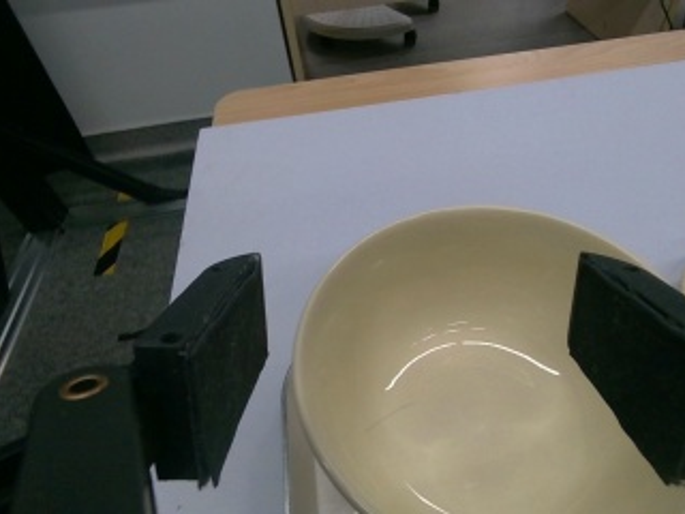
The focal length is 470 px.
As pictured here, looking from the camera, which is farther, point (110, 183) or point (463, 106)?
point (110, 183)

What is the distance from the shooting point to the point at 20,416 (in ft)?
3.056

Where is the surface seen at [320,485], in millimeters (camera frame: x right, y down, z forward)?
(-8, 86, 176)

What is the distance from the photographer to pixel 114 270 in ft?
3.819

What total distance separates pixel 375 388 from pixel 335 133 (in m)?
0.215

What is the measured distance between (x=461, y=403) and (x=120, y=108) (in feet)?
4.818

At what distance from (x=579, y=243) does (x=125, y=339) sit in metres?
1.035

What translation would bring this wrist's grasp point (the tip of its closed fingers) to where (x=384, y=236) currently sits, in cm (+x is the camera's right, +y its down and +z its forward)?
(-0.1, -1.5, 5.9)

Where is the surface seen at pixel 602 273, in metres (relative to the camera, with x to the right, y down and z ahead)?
(0.051, 0.003, 0.088)

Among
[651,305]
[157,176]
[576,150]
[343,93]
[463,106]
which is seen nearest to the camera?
[651,305]

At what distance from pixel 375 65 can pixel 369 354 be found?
166.5cm

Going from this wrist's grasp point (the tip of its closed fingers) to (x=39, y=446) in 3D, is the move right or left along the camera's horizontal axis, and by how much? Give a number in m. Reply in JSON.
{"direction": "left", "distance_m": 0.051}

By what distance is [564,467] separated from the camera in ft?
0.544

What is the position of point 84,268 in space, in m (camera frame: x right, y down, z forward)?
(-0.632, 0.029, 1.179)

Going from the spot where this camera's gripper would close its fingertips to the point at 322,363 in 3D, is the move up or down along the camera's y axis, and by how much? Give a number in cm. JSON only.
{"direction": "down", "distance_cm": 2.7}

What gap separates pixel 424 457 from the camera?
0.178 meters

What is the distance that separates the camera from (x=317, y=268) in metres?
0.255

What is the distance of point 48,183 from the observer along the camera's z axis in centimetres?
125.8

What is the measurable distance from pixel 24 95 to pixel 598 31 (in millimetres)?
1831

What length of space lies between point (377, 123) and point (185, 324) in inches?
11.77

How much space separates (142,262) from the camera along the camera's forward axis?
1.171 meters

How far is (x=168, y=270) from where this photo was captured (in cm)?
114.3

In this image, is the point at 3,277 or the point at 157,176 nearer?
the point at 3,277

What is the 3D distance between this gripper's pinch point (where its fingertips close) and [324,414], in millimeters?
55

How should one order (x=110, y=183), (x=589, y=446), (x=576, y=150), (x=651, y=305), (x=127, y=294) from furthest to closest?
1. (x=110, y=183)
2. (x=127, y=294)
3. (x=576, y=150)
4. (x=589, y=446)
5. (x=651, y=305)

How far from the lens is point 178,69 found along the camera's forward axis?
4.327ft

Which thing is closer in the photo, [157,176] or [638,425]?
[638,425]
